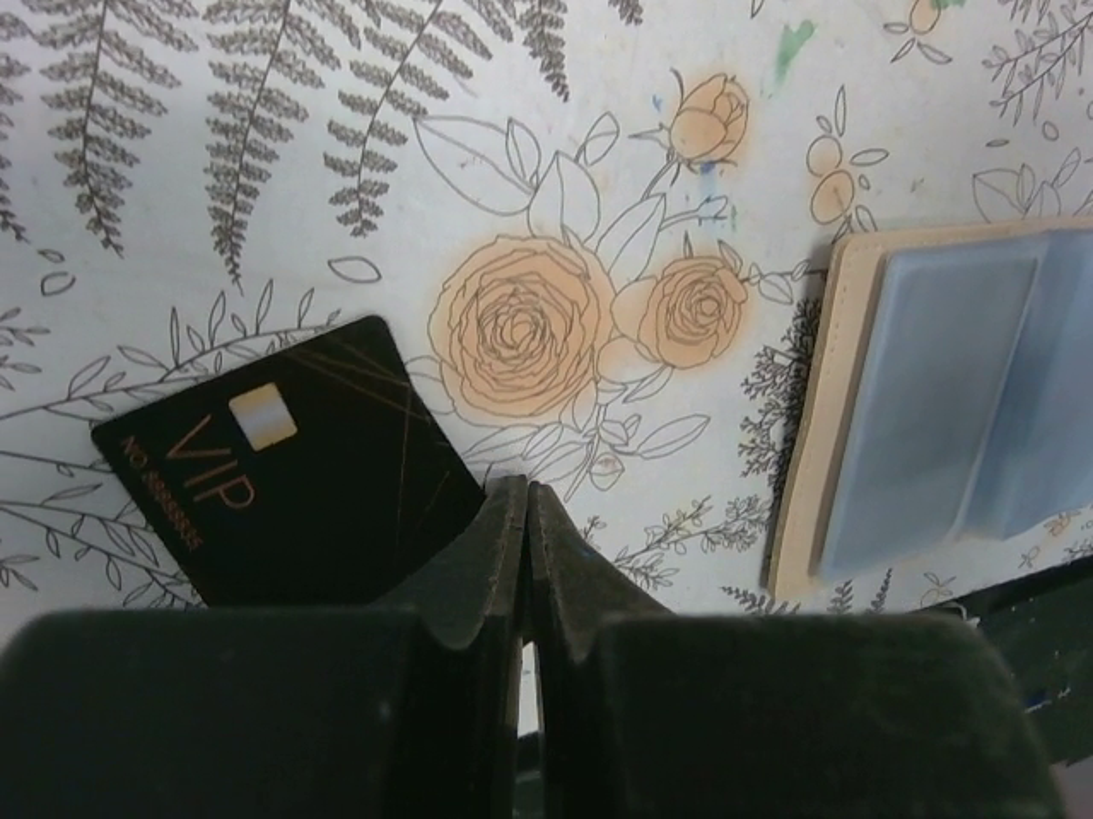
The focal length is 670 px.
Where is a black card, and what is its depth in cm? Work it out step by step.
Pixel: (298, 478)
Edge pixels: (171, 550), (422, 405)
Span in pixels = √((422 - 171)² + (550 - 405)²) = 290 px
Physical span ≈ 5.4 cm
Distance from the camera = focal length × physical span / span in pixels = 670 × 5.4 / 290 = 12.5 cm
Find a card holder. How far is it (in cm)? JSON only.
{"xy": [969, 439], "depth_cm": 19.3}
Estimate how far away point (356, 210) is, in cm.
11.7
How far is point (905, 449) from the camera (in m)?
0.183
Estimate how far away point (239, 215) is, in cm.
11.0
